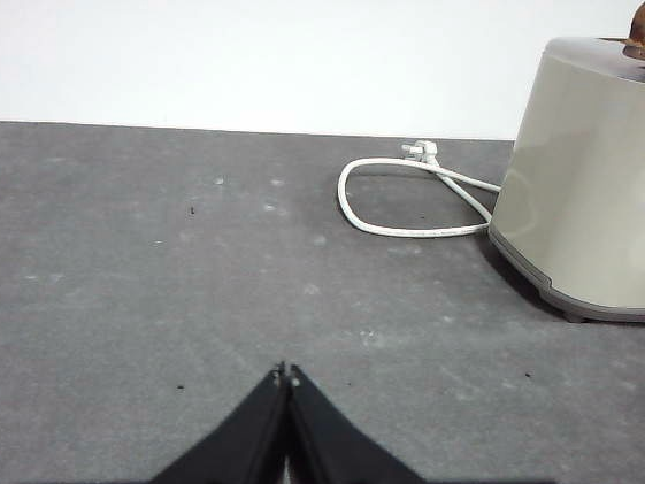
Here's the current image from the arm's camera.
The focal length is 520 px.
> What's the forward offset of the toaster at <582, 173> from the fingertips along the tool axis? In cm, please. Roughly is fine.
24 centimeters forward.
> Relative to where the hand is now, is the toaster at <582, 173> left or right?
Confirmed: right.
